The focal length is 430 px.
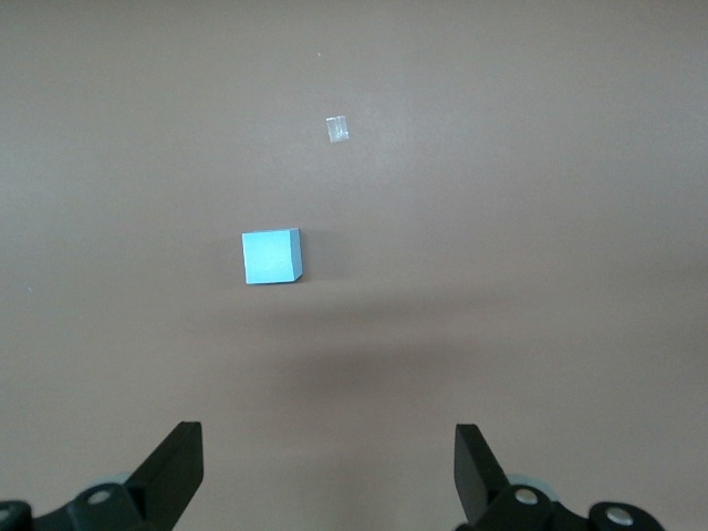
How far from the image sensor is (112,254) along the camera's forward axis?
0.573 meters

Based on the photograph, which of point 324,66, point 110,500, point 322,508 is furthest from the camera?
point 322,508

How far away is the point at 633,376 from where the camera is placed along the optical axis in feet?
1.891

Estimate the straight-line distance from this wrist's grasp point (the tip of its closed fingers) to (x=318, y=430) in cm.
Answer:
47.4

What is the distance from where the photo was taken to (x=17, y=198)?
56.4cm

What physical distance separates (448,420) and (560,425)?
0.155 m

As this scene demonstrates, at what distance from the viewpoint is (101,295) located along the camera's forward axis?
1.914ft

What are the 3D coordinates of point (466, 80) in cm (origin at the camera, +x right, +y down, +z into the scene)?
(13.3, -23.2, 52.0)

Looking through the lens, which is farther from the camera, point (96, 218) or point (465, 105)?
point (96, 218)

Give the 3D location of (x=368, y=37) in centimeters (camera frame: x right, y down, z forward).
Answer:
(1.4, -28.2, 51.5)

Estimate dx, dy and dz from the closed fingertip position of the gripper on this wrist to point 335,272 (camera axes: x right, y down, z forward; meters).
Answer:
(-0.018, -0.059, 0.403)

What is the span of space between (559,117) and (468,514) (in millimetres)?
519

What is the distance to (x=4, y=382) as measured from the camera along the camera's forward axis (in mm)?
611

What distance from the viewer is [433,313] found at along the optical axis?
572mm

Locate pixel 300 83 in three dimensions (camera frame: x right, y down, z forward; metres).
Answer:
(-0.071, -0.231, 0.527)

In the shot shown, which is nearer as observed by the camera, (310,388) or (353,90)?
(353,90)

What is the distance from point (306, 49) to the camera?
52.0 cm

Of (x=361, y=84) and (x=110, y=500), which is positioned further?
(x=361, y=84)

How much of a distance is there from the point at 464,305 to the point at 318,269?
7.85 inches

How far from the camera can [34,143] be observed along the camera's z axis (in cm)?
55.0

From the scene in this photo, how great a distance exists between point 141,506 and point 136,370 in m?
0.557

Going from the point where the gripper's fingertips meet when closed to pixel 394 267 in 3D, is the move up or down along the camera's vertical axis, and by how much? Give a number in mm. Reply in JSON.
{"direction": "up", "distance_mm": 66}

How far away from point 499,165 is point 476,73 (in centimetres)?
11.4

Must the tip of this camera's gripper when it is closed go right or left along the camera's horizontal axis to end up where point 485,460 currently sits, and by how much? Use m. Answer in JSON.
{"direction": "right", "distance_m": 0.047}

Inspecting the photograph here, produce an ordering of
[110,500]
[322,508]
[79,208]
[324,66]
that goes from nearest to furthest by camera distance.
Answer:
[110,500] → [324,66] → [79,208] → [322,508]

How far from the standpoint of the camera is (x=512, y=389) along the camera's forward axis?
58.5 cm

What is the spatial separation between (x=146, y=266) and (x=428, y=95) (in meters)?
0.429
